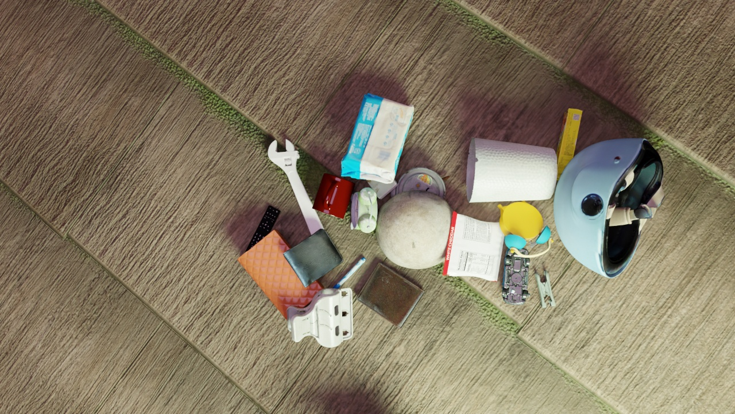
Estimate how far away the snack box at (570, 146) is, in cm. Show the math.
Endpoints: (572, 108), (558, 178)
Physical size ≈ 15.0 cm
Size in the image = sqrt((572 - 558)^2 + (178 - 108)^2) = 71 px
Focal length ≈ 530 px
Depth = focal length * physical size / size in the image = 530 * 15.0 / 71 = 112.0 cm
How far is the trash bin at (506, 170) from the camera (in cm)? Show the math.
Endpoints: (466, 169), (557, 169)
Physical size ≈ 18.7 cm
Size in the image = 557 - 466 = 91 px
Depth = focal length * physical size / size in the image = 530 * 18.7 / 91 = 108.9 cm
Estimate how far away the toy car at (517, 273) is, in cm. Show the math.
Endpoints: (509, 249), (508, 303)
Physical size ≈ 11.4 cm
Size in the image = sqrt((509 - 508)^2 + (303 - 249)^2) = 54 px
Depth = focal length * physical size / size in the image = 530 * 11.4 / 54 = 111.9 cm
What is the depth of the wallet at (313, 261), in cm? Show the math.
Endpoints: (293, 270), (333, 243)
Physical size ≈ 10.4 cm
Size in the image = sqrt((333 - 293)^2 + (270 - 243)^2) = 48 px
Depth = focal length * physical size / size in the image = 530 * 10.4 / 48 = 114.8 cm
